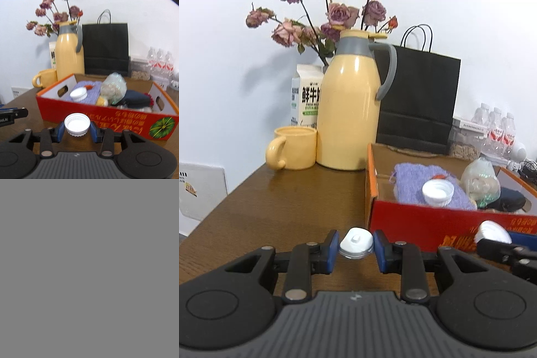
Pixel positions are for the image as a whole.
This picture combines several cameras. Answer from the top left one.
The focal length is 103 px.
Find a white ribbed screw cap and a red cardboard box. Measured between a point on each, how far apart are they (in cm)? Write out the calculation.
White ribbed screw cap: pixel (77, 126), depth ≈ 13.6 cm
Red cardboard box: pixel (106, 117), depth ≈ 17.9 cm
Gap in the image plane ≈ 5.3 cm
Depth gap = 17.9 - 13.6 = 4.3 cm
Distance = √(gap in the image plane² + depth gap²) = √(5.3² + 4.3²) = 6.8 cm
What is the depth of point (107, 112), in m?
0.17
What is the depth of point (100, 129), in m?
0.10
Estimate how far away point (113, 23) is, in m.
0.39
